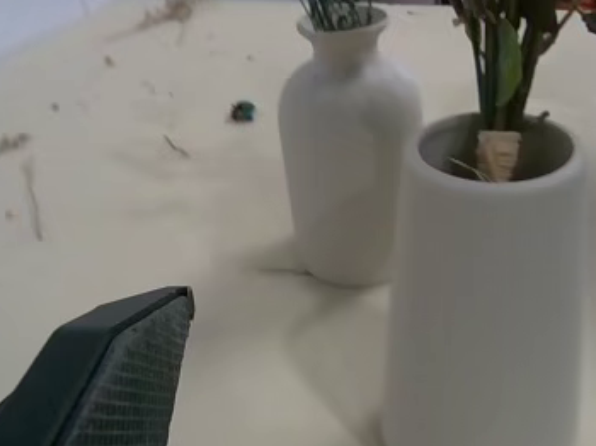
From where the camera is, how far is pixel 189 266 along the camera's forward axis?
40.1 cm

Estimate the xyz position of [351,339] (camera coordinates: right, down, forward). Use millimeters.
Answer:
(27, 59, 334)

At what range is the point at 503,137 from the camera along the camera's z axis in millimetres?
212

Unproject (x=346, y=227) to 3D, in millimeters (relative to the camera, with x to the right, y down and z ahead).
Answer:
(24, 2, 331)

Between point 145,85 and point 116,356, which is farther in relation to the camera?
point 145,85

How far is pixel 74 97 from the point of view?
66.0cm

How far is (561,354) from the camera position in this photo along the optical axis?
20.4 cm

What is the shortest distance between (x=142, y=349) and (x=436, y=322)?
0.139 m

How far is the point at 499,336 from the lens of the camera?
197mm

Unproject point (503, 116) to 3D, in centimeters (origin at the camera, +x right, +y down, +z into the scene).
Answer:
(6.4, -3.4, 20.8)

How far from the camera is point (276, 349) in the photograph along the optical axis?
33.5 cm

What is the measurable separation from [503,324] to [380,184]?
5.34 inches

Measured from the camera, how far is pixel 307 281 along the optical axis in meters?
0.375

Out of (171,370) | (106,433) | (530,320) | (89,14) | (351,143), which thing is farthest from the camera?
(89,14)

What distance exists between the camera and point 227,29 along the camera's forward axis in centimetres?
80.2

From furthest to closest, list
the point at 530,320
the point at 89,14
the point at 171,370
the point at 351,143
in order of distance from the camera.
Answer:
the point at 89,14
the point at 351,143
the point at 530,320
the point at 171,370

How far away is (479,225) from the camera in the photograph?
0.187 metres

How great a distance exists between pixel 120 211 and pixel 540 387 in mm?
331

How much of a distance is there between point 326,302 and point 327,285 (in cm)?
1.4

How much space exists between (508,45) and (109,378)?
15.8 cm

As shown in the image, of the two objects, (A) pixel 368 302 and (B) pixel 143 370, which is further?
(A) pixel 368 302

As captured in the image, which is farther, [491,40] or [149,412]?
[491,40]

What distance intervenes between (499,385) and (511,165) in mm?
72
